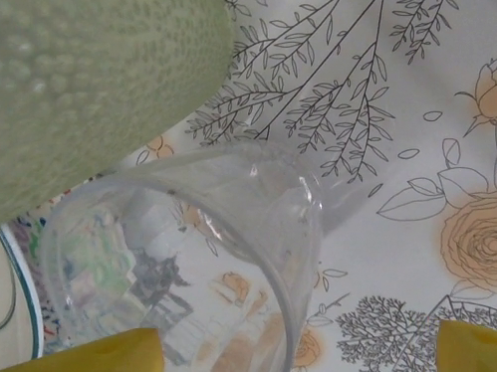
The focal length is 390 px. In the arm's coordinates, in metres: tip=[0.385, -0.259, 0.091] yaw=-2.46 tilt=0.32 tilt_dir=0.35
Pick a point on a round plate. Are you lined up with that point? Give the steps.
Round plate: at (3, 305)
Going straight down, the gripper lands at: (348, 225)
Gap right in the image ≈ -0.192 m
Gap up in the image ≈ -0.063 m
Image right, in the arm's axes = (cos(yaw), sin(yaw)) = (cos(-2.46), sin(-2.46)) = (-0.777, -0.630)
Image up, in the arm's axes = (-sin(yaw), cos(yaw)) = (0.630, -0.777)
Move = gap right × image right + gap up × image up = -0.192 × (-0.777, -0.630) + (-0.063) × (0.630, -0.777) = (0.109, 0.170) m
New position = tip + move = (0.385, -0.259) + (0.109, 0.170) = (0.494, -0.089) m
Length of the move = √(0.109² + 0.170²) = 0.202 m
Lined up (within 0.02 m)? 0.202 ≥ 0.02, so no
